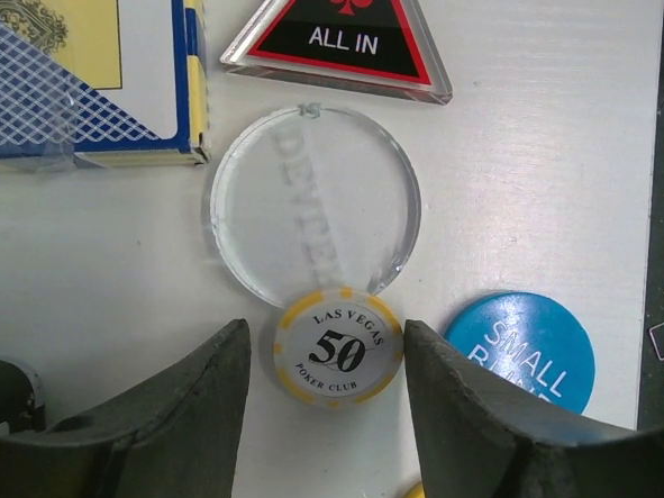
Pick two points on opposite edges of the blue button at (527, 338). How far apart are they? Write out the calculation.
Real size ~ 4.7 cm
Endpoints: (468, 307), (595, 375)
Apparent size = sqrt((595 - 468)**2 + (375 - 307)**2) = 144 px
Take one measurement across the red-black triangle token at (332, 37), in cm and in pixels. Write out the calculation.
Real size ~ 5.8 cm
Endpoints: (247, 25), (437, 53)
Apparent size = sqrt((437 - 247)**2 + (53 - 25)**2) = 192 px
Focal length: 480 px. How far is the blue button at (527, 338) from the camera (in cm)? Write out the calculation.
Depth = focal length * real size / apparent size = 480 * 4.7 / 144 = 15.7 cm
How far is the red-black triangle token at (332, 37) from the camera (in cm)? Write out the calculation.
Depth = focal length * real size / apparent size = 480 * 5.8 / 192 = 14.5 cm
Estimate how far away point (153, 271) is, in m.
0.15
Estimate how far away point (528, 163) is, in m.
0.15
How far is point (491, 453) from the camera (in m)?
0.07
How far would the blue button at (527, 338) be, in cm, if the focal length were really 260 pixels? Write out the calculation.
Depth = focal length * real size / apparent size = 260 * 4.7 / 144 = 8.5 cm
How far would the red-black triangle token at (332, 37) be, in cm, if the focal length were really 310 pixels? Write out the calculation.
Depth = focal length * real size / apparent size = 310 * 5.8 / 192 = 9.4 cm
